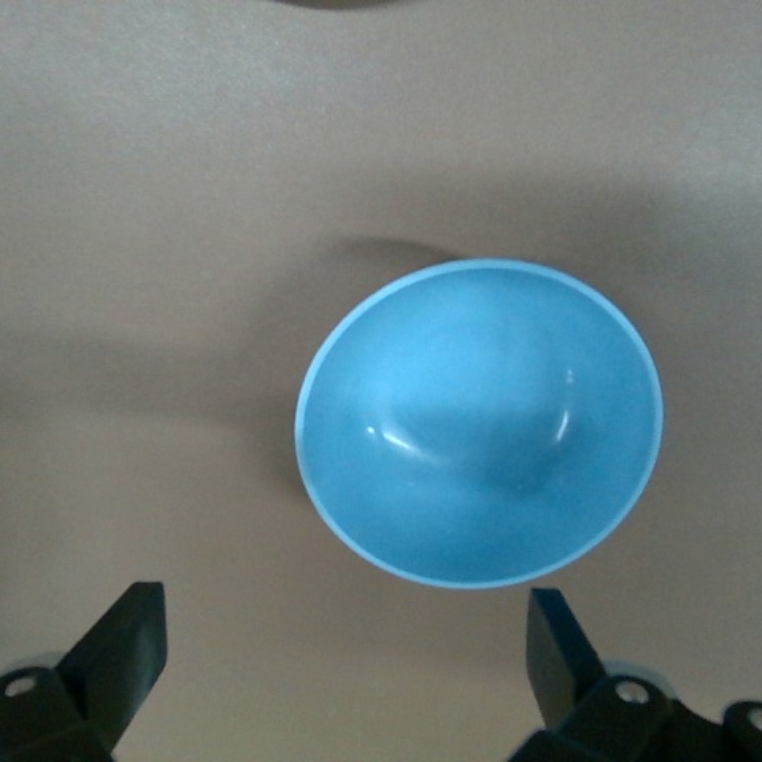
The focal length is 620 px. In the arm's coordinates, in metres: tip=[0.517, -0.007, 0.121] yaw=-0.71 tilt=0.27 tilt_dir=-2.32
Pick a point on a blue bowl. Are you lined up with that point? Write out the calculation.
Blue bowl: at (480, 419)
Where the gripper would land: (363, 445)
Gap right in the picture ≈ 0.053 m
Gap up in the picture ≈ 0.005 m
Picture right, in the arm's axes = (cos(yaw), sin(yaw)) = (cos(-0.71), sin(-0.71)) = (0.758, -0.652)
Picture up, in the arm's axes = (-sin(yaw), cos(yaw)) = (0.652, 0.758)
Move = gap right × picture right + gap up × picture up = 0.053 × (0.758, -0.652) + 0.005 × (0.652, 0.758) = (0.043, -0.031) m
Goal = tip + move = (0.517, -0.007) + (0.043, -0.031) = (0.560, -0.038) m
Distance to move = √(0.043² + (-0.031)²) = 0.053 m
Lined up (within 0.02 m)? 0.053 ≥ 0.02, so no
